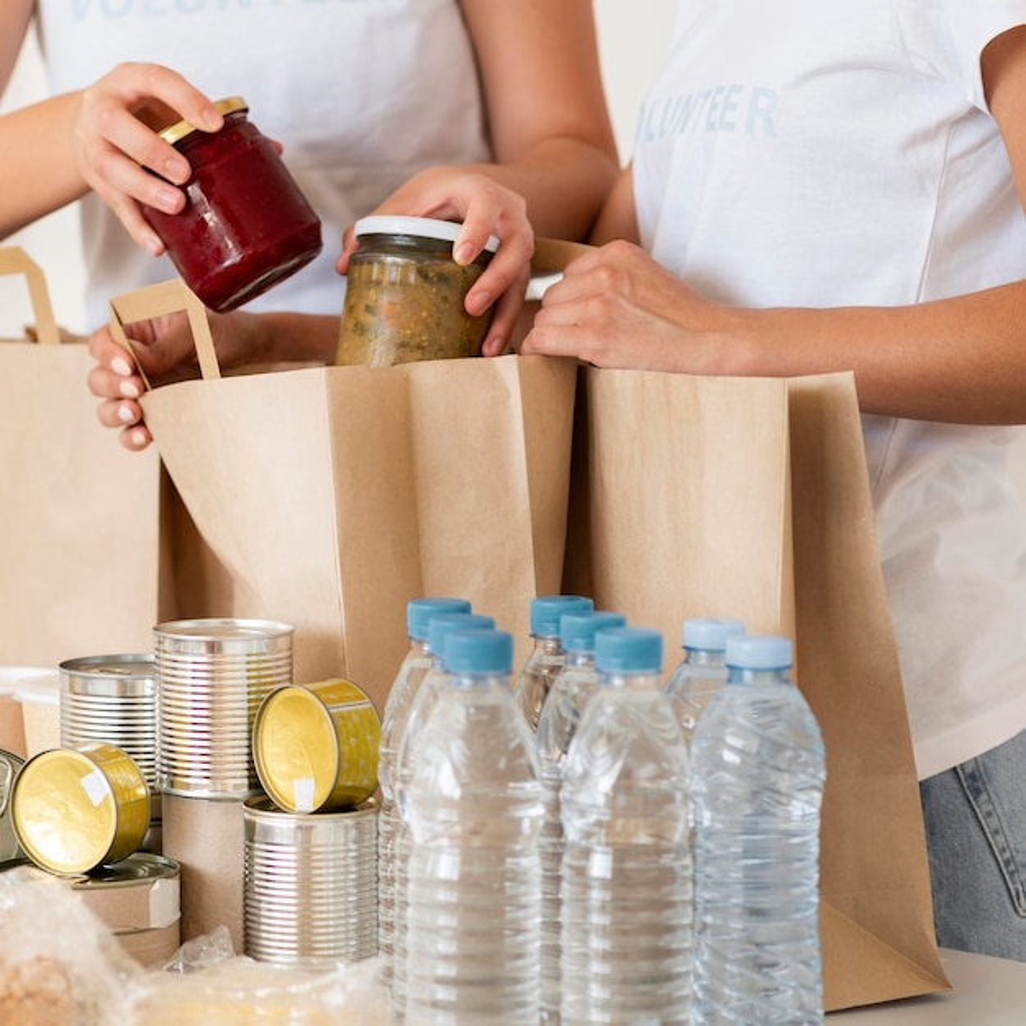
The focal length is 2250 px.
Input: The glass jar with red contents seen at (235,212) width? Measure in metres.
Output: 0.097 m.
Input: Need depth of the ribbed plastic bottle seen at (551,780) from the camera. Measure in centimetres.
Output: 120.2 cm.
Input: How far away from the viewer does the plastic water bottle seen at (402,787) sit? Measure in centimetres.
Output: 119.5 cm.
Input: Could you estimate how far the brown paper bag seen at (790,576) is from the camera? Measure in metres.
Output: 1.260 m.
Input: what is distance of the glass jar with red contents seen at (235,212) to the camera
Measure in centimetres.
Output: 138.4 cm.
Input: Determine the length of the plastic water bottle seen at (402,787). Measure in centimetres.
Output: 21.3 cm.
